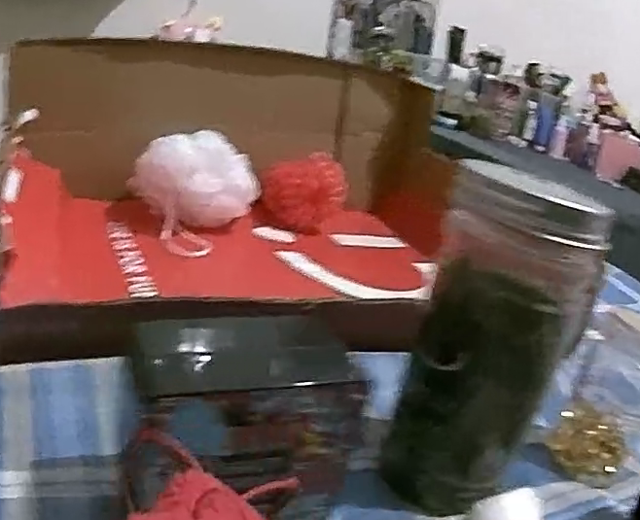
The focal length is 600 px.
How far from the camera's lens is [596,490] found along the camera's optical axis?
253 millimetres

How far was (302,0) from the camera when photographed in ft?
4.348

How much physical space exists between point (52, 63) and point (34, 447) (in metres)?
0.333

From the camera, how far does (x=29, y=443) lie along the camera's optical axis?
19.5cm

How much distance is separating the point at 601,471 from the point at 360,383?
0.551ft

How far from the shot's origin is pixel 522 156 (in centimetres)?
124.5

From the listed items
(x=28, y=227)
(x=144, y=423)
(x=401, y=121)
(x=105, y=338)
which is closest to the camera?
(x=144, y=423)

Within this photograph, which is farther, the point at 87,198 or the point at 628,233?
the point at 628,233

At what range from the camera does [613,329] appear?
25.4 cm

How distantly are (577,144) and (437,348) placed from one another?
1.495m

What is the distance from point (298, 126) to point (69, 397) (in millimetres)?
359

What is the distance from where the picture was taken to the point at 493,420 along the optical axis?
0.204 metres

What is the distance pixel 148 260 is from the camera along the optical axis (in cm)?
37.4

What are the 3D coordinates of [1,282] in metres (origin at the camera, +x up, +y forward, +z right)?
(-0.005, 0.217, -0.127)

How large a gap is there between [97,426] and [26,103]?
0.313m

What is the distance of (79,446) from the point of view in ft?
0.658

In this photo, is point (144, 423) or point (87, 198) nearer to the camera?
point (144, 423)

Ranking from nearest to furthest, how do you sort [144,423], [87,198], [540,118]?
[144,423]
[87,198]
[540,118]

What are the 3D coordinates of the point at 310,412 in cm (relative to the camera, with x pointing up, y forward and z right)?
(-4.2, 16.4, -0.2)

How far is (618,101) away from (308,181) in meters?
1.653

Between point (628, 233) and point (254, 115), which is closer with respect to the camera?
point (254, 115)

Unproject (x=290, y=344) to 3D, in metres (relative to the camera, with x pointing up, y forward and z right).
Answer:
(-0.026, 0.179, -0.009)

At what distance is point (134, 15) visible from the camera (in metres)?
1.186
